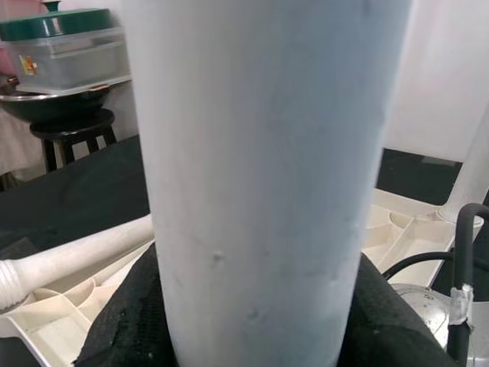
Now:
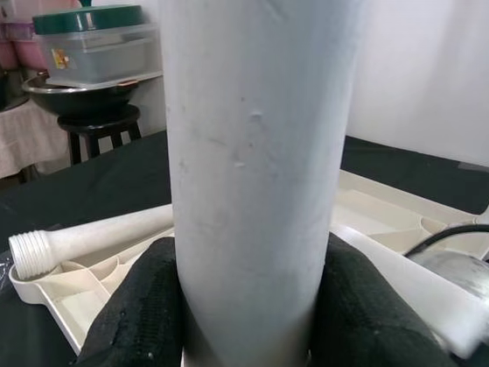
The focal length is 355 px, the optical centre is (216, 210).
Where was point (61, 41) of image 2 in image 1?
[28, 47]
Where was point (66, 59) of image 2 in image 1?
[35, 65]
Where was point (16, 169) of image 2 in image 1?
out of view
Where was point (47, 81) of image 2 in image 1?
[17, 88]
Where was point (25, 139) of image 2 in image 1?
out of view
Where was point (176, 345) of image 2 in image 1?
on the gripper
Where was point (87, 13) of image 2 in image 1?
[54, 18]
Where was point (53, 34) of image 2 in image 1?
[19, 41]
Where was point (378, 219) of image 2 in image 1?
hidden
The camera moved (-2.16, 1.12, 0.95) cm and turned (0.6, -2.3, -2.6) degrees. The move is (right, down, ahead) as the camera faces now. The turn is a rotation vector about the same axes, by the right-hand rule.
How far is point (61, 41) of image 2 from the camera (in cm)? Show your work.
Same point in image 1: (28, 47)
Lens distortion: small
Without the rotation = (28, 47) rotated by (-0.6, 2.3, 2.6) degrees = (54, 47)
Shift in x = 54 − 61 = -7 px, too small to triangulate
Depth by eye ≈ 90.1 cm
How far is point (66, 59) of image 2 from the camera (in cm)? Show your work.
Same point in image 1: (35, 65)
Lens distortion: small
Without the rotation = (35, 65) rotated by (-0.6, 2.3, 2.6) degrees = (60, 64)
Shift in x = 60 − 66 = -6 px, too small to triangulate
Depth by eye ≈ 92.7 cm
